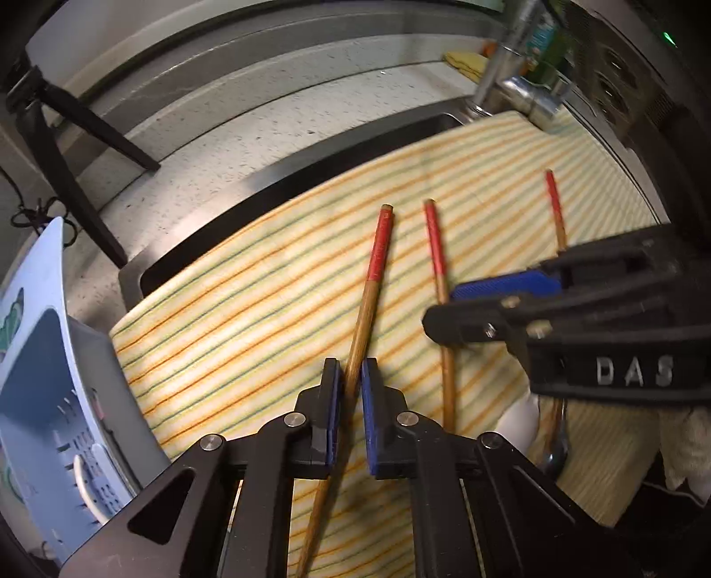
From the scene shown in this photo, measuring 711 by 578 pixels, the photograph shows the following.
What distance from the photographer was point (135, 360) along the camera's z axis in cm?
11.3

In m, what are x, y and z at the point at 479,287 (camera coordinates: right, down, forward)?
(0.063, -0.004, 0.124)

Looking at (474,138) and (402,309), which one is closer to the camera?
(402,309)

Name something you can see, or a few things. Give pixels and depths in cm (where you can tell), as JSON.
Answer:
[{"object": "blue slotted utensil holder", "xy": [53, 378]}, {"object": "cloth", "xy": [245, 289], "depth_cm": 13.1}, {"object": "faucet", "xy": [502, 58]}]

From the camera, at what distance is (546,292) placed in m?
0.096

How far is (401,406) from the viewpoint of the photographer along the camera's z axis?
0.289 feet

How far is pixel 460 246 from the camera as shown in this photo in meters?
0.146

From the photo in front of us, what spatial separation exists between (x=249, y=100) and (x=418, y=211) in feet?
0.704

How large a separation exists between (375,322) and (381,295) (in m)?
0.014

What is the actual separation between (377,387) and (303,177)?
0.166 meters

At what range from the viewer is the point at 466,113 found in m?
0.237

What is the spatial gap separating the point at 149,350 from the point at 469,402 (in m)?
0.171

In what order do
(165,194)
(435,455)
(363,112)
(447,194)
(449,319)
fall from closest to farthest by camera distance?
(435,455) → (449,319) → (447,194) → (165,194) → (363,112)

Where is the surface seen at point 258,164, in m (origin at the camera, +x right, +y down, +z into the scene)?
(-0.077, -0.110, 0.202)

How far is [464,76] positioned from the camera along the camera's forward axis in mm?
274

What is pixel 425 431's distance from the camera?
2.82 inches

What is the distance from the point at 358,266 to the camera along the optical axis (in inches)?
5.47

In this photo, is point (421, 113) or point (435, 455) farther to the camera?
point (421, 113)
